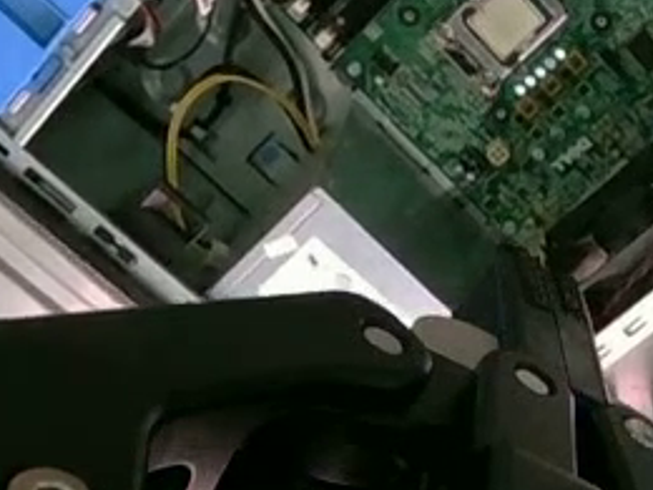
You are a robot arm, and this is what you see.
Tell me how far into the scene pixel [355, 31] sits, measured from the camera.
Answer:
56.9 cm.
What's the distance from my viewpoint to pixel [626, 443]?
Answer:
11.6 cm.
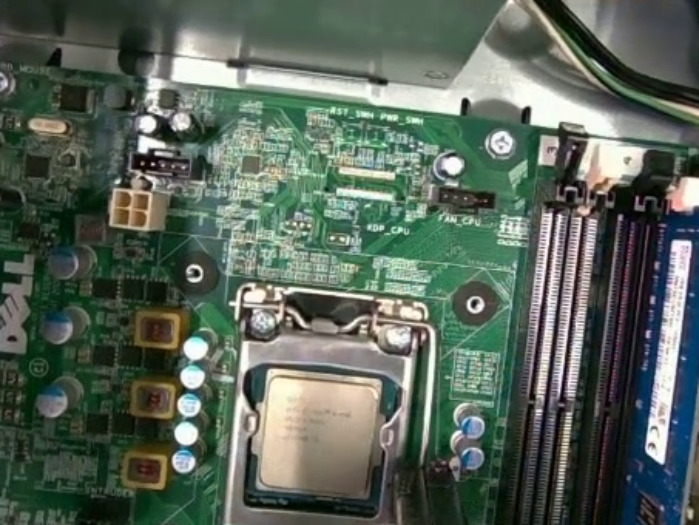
Tell me how far into the scene pixel [394, 493] sits, measured from the camera.
Answer:
15.7 cm.
What's the distance from my viewpoint to pixel [341, 255]?
Answer:
16.2 cm.
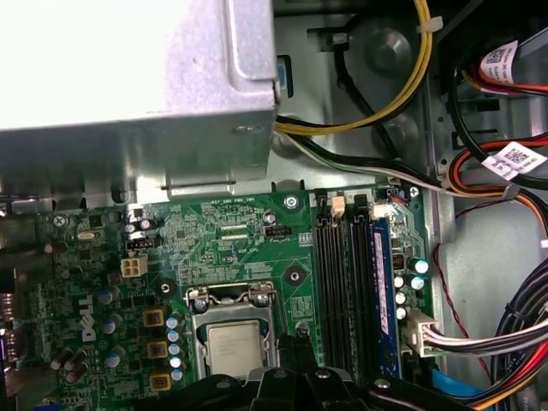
Tell me how far into the scene pixel [418, 395] sits, measured from the camera.
Answer:
9.5 cm.
What's the distance from my viewpoint to pixel [101, 380]?
Answer:
19.2 cm.
